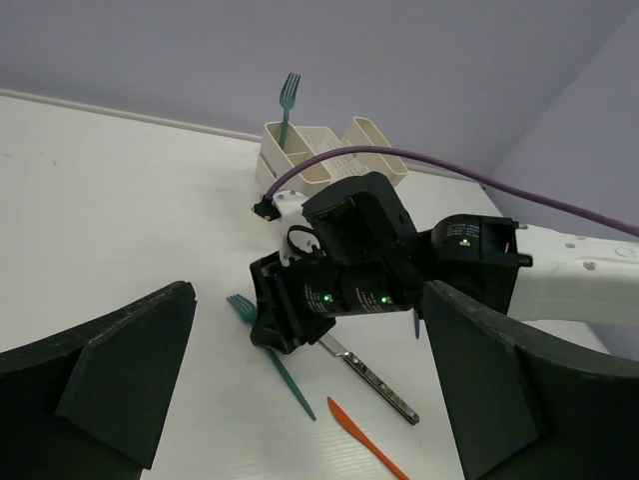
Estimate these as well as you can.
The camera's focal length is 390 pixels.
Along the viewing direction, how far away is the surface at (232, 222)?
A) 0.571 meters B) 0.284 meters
A
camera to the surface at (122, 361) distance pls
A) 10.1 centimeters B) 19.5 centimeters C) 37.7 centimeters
A
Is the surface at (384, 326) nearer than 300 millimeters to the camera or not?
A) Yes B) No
B
